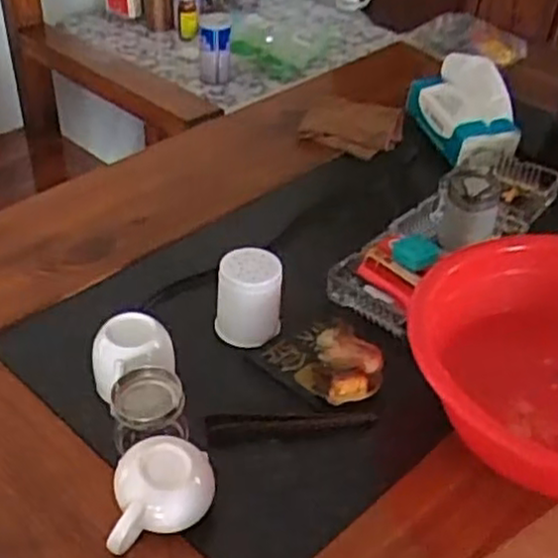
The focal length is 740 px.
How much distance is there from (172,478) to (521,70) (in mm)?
1086

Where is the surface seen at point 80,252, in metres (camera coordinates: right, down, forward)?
(-0.225, -0.029, 0.837)

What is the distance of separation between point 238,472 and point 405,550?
0.153 metres

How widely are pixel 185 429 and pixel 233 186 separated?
1.453ft

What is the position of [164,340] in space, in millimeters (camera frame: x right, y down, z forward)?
(-104, 56, 659)

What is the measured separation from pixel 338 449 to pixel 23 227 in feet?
1.541

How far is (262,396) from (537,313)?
0.940 feet

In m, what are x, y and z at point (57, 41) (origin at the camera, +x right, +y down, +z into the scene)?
(-0.404, -0.426, 1.395)

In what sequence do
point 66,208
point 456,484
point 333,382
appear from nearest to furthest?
point 456,484 → point 333,382 → point 66,208

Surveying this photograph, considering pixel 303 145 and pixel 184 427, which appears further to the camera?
pixel 303 145

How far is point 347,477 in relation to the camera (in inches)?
25.08

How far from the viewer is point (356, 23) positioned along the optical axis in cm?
187.2

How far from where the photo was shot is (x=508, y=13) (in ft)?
8.111

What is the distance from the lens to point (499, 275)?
2.460 feet

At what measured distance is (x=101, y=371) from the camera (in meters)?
0.668

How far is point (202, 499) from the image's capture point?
1.834 feet

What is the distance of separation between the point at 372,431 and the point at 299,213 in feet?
1.295

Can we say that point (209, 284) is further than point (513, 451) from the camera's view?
Yes

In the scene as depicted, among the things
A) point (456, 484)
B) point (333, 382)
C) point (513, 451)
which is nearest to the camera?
point (513, 451)

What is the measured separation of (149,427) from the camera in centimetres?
59.4

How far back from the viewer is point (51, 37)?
1385 mm

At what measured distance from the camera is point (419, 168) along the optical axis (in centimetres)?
109.0

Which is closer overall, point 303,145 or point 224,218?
point 224,218
